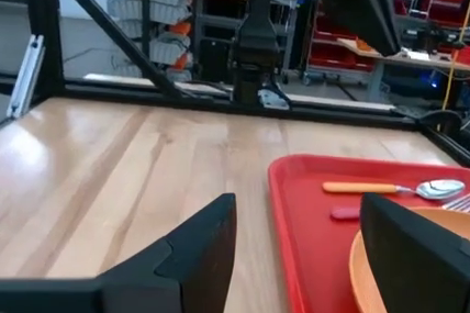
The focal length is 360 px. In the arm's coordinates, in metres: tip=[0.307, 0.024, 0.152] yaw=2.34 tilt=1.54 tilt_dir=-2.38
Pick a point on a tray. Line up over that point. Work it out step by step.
Tray: at (316, 237)
Going straight down, the gripper lands: below the image
Offset right in the image ≈ 0.063 m
Offset up in the image ≈ 0.206 m
Image right, in the arm's axes = (cos(yaw), sin(yaw)) = (cos(2.34), sin(2.34)) = (-0.696, 0.718)
Image up, in the arm's axes = (-sin(yaw), cos(yaw)) = (-0.718, -0.696)
Move = offset right × image right + offset up × image up = 0.063 × (-0.696, 0.718) + 0.206 × (-0.718, -0.696) = (-0.192, -0.098) m
Target = tip + move = (0.307, 0.024) + (-0.192, -0.098) = (0.115, -0.074) m
Distance to move = √((-0.192)² + (-0.098)²) = 0.216 m
Lined up before the move (within 0.02 m)? 0.216 ≥ 0.02, so no
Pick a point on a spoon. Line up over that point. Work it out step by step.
Spoon: at (438, 189)
Going straight down, the gripper lands: below the image
Offset right in the image ≈ 0.238 m
Offset up in the image ≈ 0.312 m
Image right, in the arm's axes = (cos(yaw), sin(yaw)) = (cos(2.34), sin(2.34)) = (-0.696, 0.718)
Image up, in the arm's axes = (-sin(yaw), cos(yaw)) = (-0.718, -0.696)
Move = offset right × image right + offset up × image up = 0.238 × (-0.696, 0.718) + 0.312 × (-0.718, -0.696) = (-0.390, -0.046) m
Target = tip + move = (0.307, 0.024) + (-0.390, -0.046) = (-0.083, -0.022) m
Distance to move = √((-0.390)² + (-0.046)²) = 0.393 m
Lined up before the move (within 0.02 m)? 0.393 ≥ 0.02, so no
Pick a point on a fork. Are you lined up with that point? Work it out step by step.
Fork: at (467, 203)
Going straight down, the gripper lands: below the image
Offset right in the image ≈ 0.279 m
Offset up in the image ≈ 0.307 m
Image right, in the arm's axes = (cos(yaw), sin(yaw)) = (cos(2.34), sin(2.34)) = (-0.696, 0.718)
Image up, in the arm's axes = (-sin(yaw), cos(yaw)) = (-0.718, -0.696)
Move = offset right × image right + offset up × image up = 0.279 × (-0.696, 0.718) + 0.307 × (-0.718, -0.696) = (-0.415, -0.013) m
Target = tip + move = (0.307, 0.024) + (-0.415, -0.013) = (-0.108, 0.011) m
Distance to move = √((-0.415)² + (-0.013)²) = 0.415 m
Lined up (within 0.02 m)? 0.415 ≥ 0.02, so no
